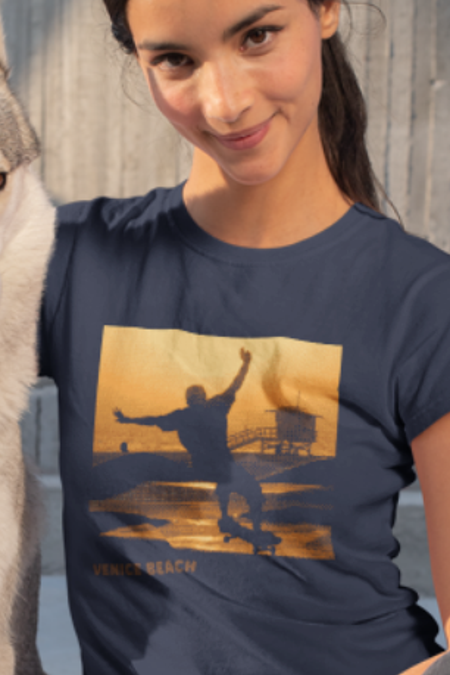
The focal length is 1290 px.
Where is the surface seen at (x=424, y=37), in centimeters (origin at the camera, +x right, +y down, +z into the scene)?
(82, -123, 555)

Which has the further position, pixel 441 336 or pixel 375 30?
pixel 375 30

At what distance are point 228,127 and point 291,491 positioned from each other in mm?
461

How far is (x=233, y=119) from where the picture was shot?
64.5 inches

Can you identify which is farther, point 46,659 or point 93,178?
point 93,178

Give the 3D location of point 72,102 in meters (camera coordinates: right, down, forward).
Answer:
(-0.69, -1.06, 5.97)

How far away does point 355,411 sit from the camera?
1604mm

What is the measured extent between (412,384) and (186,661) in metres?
0.43

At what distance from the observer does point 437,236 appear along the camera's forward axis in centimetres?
551

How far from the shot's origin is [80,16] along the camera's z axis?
19.6 ft

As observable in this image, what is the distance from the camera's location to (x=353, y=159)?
1836mm

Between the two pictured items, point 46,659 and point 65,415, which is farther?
point 46,659

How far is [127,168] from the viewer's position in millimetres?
5883

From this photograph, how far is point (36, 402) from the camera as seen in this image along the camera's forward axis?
4.97 m

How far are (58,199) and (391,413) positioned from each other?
4.61 metres

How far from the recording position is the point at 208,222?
177 centimetres

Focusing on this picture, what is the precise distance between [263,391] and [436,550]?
0.29 meters

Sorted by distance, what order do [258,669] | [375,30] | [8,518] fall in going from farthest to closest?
[375,30]
[8,518]
[258,669]

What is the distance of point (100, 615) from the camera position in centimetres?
162

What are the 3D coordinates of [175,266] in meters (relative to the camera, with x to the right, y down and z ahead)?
(-0.07, -0.09, 1.73)

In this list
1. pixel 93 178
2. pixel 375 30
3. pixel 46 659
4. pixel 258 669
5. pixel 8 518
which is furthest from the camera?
pixel 93 178

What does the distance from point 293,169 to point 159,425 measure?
387mm

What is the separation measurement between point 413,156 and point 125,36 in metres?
3.89
